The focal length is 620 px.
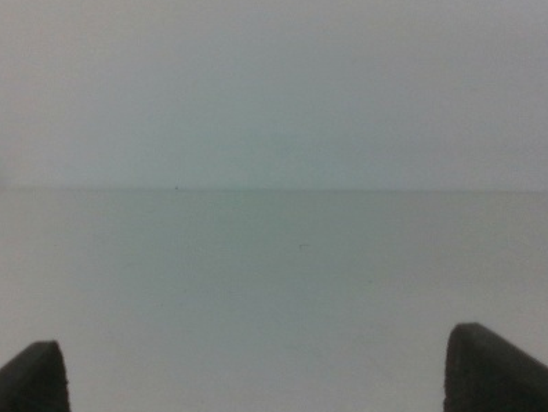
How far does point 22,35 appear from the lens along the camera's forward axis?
0.575 meters

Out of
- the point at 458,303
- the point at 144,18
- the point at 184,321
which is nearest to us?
the point at 184,321

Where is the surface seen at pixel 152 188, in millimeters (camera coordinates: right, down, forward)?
(-127, -18, 649)

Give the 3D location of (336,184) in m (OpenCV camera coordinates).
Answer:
(0.065, -0.022, 0.661)

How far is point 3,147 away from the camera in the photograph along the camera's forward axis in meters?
0.618

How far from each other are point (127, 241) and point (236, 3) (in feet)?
0.782

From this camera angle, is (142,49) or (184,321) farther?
(142,49)

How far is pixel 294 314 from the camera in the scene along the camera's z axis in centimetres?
45.3

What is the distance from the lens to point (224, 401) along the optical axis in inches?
14.43

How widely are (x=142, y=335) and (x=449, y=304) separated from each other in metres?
0.226

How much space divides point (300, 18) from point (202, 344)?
1.068 ft

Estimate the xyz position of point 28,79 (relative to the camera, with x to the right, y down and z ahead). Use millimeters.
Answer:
(-235, -121, 592)

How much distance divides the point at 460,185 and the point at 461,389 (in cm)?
58.6

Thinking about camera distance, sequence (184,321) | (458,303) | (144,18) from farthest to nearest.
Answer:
(144,18)
(458,303)
(184,321)

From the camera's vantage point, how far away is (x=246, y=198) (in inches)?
25.55

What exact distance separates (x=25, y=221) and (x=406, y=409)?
1.281ft

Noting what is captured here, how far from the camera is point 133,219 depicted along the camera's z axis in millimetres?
590

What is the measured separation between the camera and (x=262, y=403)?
0.367m

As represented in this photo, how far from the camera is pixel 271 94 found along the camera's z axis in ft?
2.020

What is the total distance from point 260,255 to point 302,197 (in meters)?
0.136

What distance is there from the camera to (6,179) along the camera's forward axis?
0.633 meters

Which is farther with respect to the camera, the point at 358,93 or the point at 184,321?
the point at 358,93
